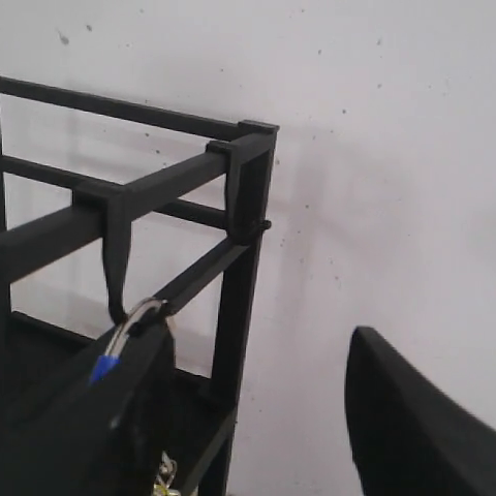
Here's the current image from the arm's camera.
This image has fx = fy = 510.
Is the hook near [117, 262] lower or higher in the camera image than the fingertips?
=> Higher
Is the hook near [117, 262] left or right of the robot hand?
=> Left!
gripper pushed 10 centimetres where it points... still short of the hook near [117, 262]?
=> Nope
